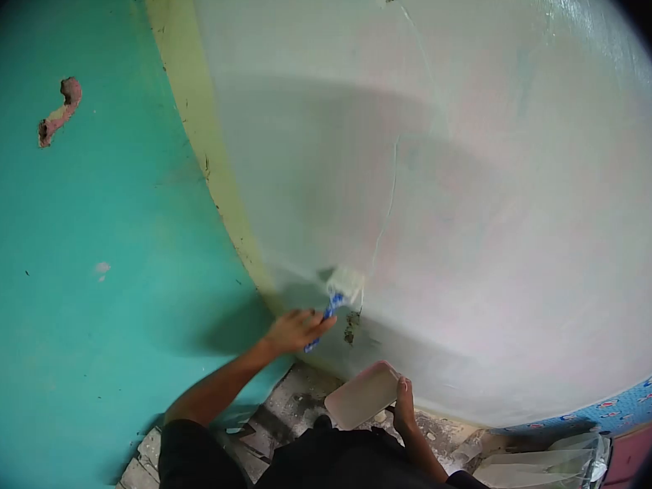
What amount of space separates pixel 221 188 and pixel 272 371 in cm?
118.2

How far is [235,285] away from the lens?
733mm

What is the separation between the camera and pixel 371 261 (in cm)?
45.8

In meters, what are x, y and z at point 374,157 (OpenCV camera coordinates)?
(0.062, -0.108, 0.303)

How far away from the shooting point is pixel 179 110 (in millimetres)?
373

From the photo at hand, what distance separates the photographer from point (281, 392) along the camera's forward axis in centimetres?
140.5

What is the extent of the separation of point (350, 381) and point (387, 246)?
35.3 centimetres

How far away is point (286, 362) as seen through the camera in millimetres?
1467

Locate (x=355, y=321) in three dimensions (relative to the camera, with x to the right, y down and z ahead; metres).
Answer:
(0.083, 0.211, 0.683)

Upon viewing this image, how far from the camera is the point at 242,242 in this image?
652 mm

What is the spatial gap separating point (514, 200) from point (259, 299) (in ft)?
2.793

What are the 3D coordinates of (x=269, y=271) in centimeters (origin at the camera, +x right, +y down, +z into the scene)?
(-16.3, 7.8, 71.9)

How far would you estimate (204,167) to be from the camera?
0.465 meters

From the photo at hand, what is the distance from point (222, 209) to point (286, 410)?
1.346 metres

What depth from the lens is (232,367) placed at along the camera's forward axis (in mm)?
435

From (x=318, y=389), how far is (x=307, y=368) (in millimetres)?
158

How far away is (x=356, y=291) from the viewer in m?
0.493
